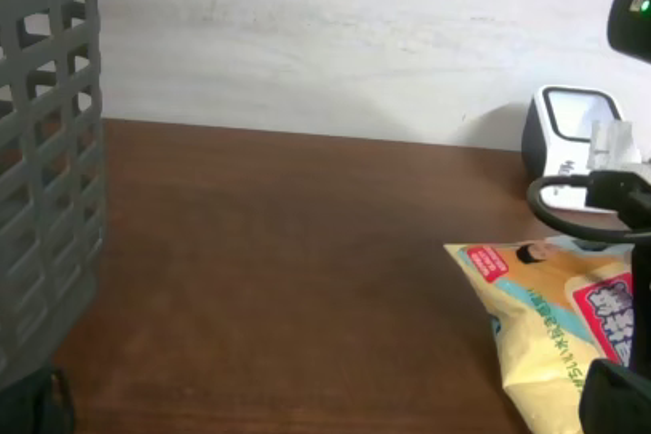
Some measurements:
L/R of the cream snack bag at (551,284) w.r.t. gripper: right
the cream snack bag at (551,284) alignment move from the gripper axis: 135 mm to the right, then 110 mm down
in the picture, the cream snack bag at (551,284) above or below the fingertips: above
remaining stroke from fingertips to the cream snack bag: 195 mm
